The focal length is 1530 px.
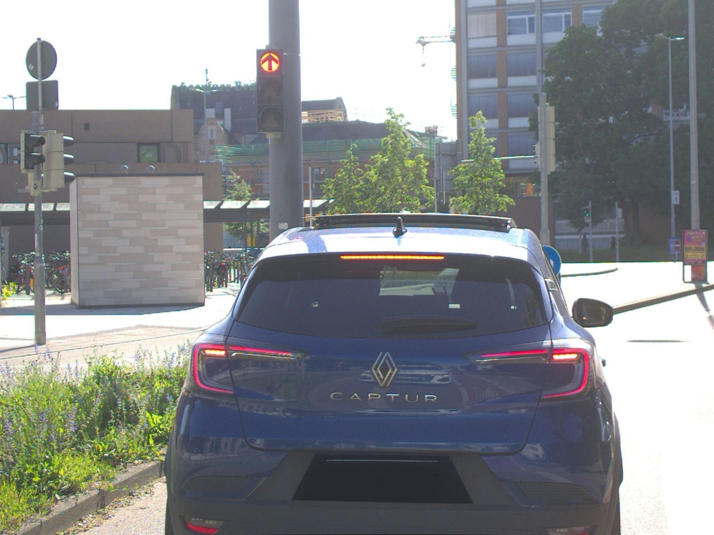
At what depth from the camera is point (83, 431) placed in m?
9.77

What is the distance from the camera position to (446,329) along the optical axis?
555 cm

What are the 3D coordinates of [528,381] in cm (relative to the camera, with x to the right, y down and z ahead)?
(62, 41, 555)

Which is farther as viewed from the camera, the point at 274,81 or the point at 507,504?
the point at 274,81

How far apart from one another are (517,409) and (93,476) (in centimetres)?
354

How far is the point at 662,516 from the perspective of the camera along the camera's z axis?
326 inches

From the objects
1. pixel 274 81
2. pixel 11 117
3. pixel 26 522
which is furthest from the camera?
pixel 11 117

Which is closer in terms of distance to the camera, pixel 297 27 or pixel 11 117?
pixel 297 27

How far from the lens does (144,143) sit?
70.6 m

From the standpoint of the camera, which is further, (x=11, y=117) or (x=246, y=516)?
(x=11, y=117)

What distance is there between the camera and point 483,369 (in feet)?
18.2

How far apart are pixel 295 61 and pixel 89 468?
710 centimetres

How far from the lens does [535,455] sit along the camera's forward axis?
5490mm

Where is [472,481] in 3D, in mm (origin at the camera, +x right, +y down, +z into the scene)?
(419, 771, 5534)

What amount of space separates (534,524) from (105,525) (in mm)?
3150

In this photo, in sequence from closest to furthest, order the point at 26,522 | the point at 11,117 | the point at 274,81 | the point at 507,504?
the point at 507,504
the point at 26,522
the point at 274,81
the point at 11,117

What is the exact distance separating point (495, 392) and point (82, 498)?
3362mm

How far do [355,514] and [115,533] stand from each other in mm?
2551

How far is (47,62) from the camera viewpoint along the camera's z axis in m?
23.1

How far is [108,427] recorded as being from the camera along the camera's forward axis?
32.4ft

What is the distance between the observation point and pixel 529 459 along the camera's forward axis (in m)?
5.49

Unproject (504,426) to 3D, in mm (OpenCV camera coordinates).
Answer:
(532, 574, 5528)

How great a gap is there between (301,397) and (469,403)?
61cm
